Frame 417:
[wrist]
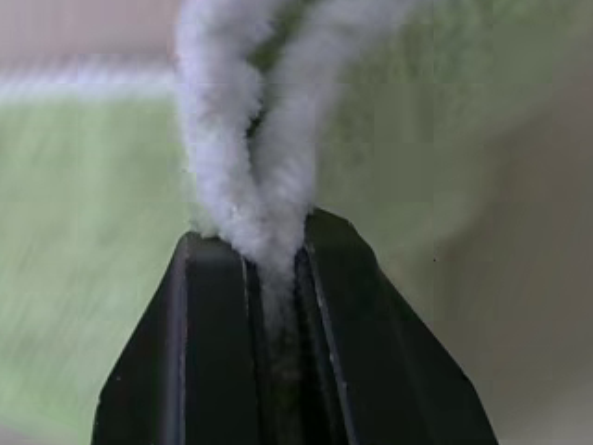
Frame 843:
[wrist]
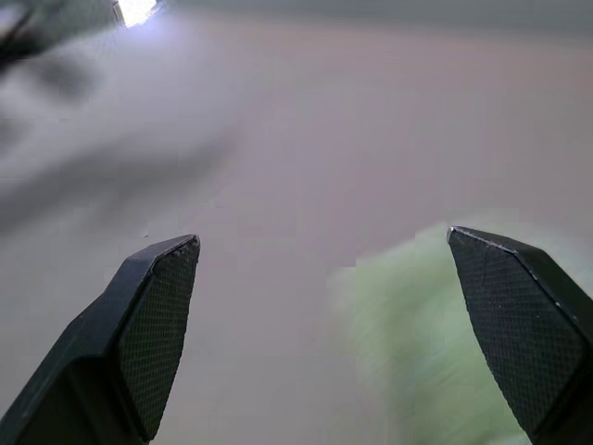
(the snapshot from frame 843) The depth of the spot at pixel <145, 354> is 2.6 inches.
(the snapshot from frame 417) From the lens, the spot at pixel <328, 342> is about 2.7 inches away.
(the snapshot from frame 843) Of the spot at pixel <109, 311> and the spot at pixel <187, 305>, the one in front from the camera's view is the spot at pixel <109, 311>.
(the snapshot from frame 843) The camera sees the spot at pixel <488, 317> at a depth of 3.3 inches.
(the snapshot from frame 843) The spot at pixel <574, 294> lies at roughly 2.5 inches from the camera.
